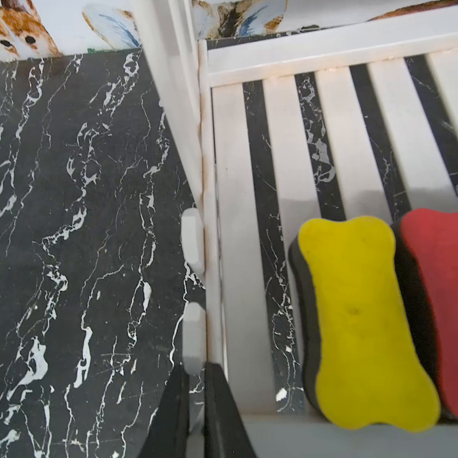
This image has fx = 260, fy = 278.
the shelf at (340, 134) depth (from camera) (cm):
14.9
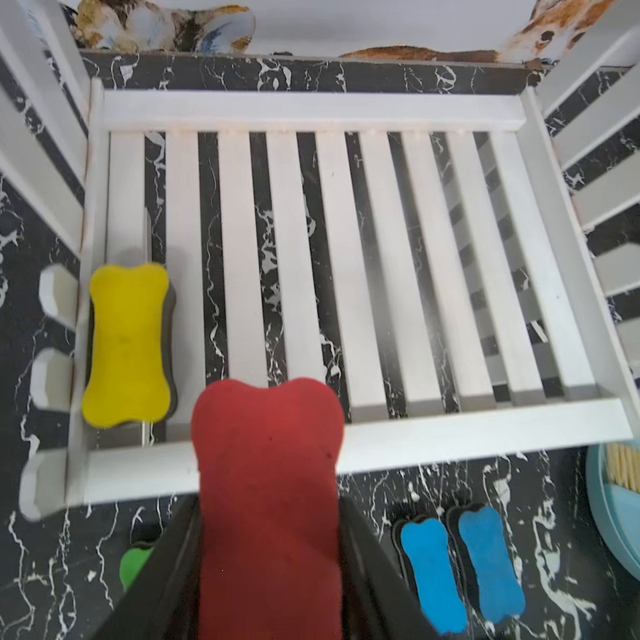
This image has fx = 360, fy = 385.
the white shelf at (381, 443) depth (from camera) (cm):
17.1
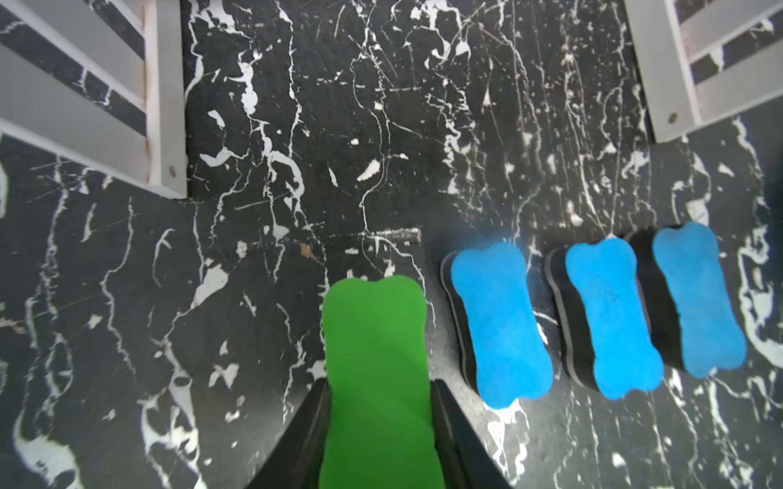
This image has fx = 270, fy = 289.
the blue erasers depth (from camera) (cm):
13.1
